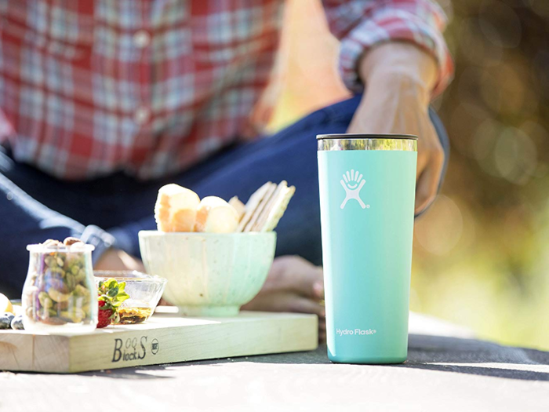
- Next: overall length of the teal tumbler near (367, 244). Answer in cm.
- 20.4 centimetres.
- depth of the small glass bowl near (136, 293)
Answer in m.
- Somewhere near 1.072 metres.
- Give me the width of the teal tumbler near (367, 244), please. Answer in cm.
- It measures about 7.9 centimetres.
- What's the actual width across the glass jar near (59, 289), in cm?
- That'd be about 7.4 centimetres.
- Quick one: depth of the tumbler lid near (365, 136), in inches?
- About 39.7 inches.
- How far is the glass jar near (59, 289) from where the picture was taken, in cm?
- Roughly 95.8 centimetres.
